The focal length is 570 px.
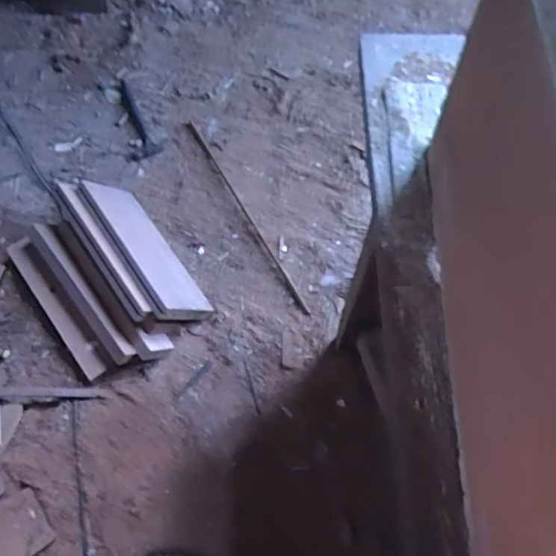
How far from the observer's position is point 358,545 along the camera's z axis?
1234 mm

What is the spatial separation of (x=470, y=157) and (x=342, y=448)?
0.82m

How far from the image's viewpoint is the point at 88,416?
4.418 feet

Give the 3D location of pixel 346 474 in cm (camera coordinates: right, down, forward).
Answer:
(15.4, 44.3, 128.8)

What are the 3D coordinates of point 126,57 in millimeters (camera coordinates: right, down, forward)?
(-499, -728, 1886)

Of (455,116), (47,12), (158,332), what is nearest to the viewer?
(455,116)

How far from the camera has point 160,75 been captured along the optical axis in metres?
1.86

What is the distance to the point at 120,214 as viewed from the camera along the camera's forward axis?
1520mm

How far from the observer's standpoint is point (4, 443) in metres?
1.30

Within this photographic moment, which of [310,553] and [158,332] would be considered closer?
[310,553]

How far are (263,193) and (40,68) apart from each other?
0.87 metres

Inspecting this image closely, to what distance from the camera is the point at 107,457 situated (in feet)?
4.40

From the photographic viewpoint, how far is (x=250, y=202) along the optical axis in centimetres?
163.7

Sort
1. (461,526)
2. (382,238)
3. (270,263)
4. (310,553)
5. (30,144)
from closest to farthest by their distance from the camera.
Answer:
1. (461,526)
2. (382,238)
3. (310,553)
4. (270,263)
5. (30,144)

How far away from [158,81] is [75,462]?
1.20 m

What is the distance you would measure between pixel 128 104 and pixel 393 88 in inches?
43.52

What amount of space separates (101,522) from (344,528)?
531 mm

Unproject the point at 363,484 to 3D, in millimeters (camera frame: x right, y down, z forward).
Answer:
(190, 459, 1271)

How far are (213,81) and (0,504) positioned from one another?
4.409 feet

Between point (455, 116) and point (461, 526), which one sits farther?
point (455, 116)

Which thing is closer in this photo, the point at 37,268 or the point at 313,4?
the point at 37,268

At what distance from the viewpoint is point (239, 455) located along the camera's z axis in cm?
134.9

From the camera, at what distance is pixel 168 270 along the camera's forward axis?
4.818ft
